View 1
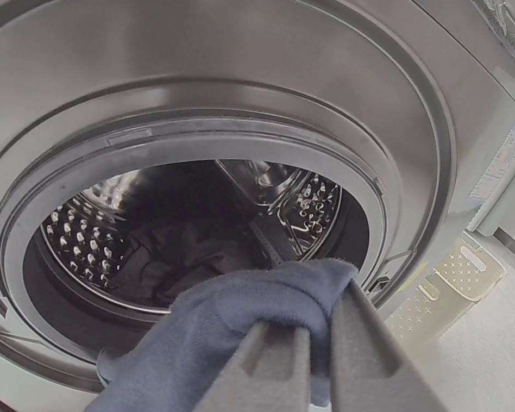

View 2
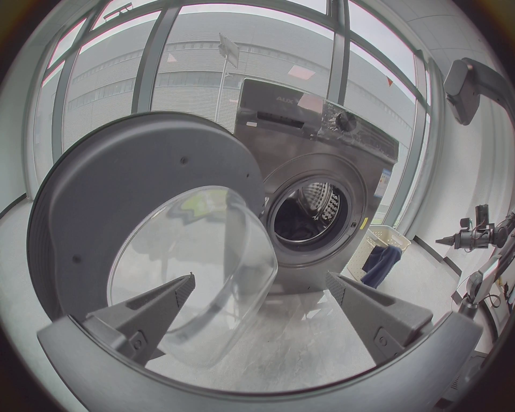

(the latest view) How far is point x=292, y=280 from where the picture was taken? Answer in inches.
23.3 in
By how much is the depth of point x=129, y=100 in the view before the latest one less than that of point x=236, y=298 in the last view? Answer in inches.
6.4 in
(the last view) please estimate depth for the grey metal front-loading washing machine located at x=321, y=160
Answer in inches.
14.7 in
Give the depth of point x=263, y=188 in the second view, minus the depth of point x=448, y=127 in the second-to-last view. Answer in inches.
5.5 in
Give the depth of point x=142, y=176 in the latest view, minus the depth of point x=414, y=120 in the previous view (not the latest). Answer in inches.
-3.0 in
